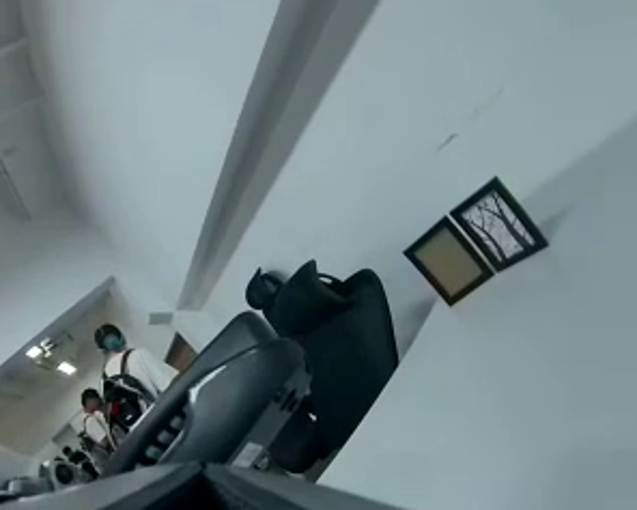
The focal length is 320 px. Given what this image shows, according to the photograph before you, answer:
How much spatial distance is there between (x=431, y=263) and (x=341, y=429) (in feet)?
2.019

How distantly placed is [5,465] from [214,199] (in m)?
1.188

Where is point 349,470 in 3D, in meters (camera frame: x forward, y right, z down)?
(0.433, 0.062, 0.315)

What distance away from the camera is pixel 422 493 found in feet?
1.015

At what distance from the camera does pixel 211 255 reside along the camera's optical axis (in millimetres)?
1735

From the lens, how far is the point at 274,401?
154 millimetres

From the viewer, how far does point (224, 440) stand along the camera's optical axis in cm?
14.1

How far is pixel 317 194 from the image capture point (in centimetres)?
112.9

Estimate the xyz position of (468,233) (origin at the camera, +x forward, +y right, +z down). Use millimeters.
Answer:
(626, 281, -44)

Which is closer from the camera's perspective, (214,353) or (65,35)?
(214,353)

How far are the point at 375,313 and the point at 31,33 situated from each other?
2.042 metres

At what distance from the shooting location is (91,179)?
5.879 ft

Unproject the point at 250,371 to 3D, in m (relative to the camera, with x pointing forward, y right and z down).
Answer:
(0.156, -0.033, 0.059)

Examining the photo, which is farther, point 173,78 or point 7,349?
point 7,349

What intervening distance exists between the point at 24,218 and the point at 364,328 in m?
2.892

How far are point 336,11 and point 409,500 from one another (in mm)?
950

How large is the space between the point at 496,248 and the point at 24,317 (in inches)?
110.23

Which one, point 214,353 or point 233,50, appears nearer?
point 214,353

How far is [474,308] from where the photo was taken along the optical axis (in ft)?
1.923

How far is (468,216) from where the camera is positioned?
2.018ft

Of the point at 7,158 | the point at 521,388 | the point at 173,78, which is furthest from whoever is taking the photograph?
the point at 7,158

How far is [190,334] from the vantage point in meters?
2.561

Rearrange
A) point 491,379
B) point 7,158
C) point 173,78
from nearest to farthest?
point 491,379
point 173,78
point 7,158
